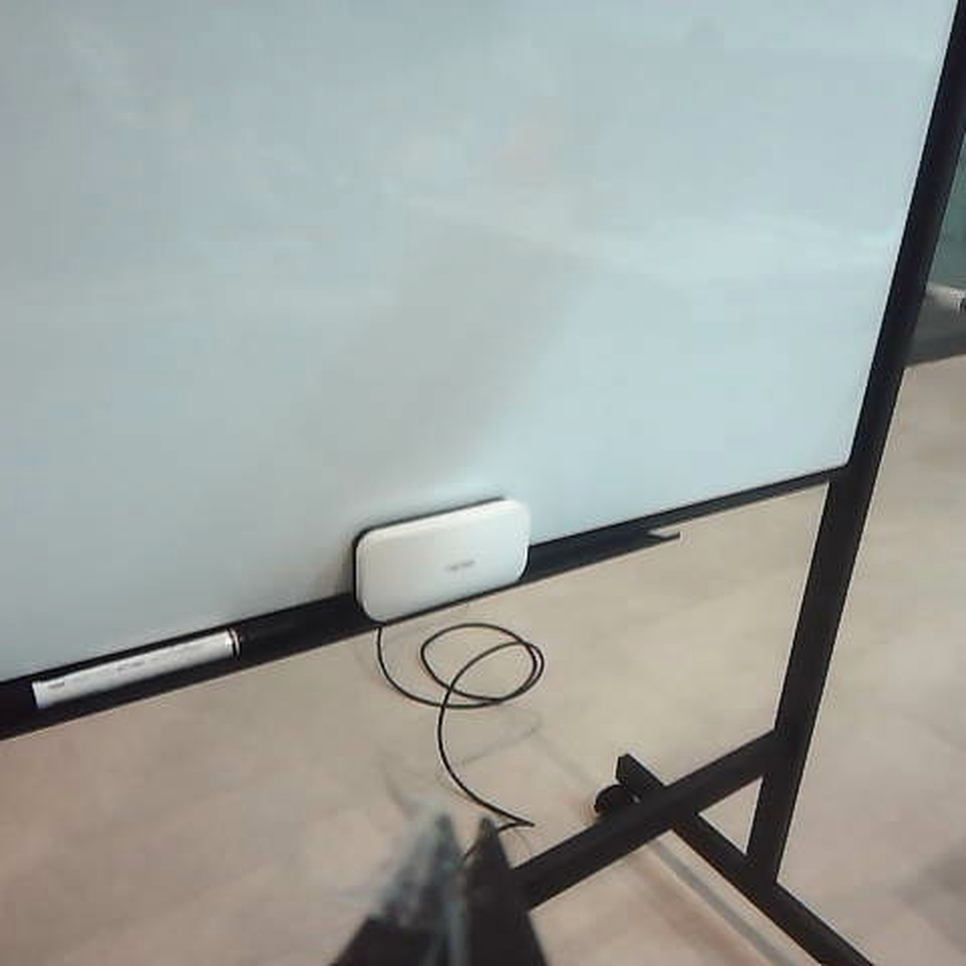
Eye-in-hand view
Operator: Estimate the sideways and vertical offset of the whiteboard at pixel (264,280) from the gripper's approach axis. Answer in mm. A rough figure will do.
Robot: Left by 148 mm and down by 63 mm.
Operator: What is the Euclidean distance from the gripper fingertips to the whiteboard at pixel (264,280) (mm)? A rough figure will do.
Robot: Approx. 448 mm.
